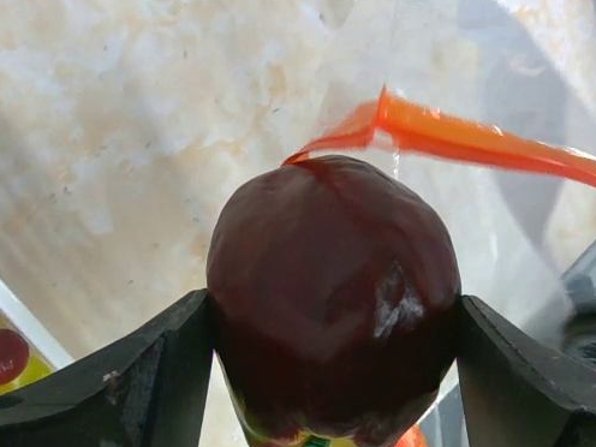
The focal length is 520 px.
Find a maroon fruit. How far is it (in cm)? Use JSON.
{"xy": [333, 268], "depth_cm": 12.1}
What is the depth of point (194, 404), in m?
0.13
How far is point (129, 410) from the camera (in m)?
0.09
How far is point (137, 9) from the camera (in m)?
0.27
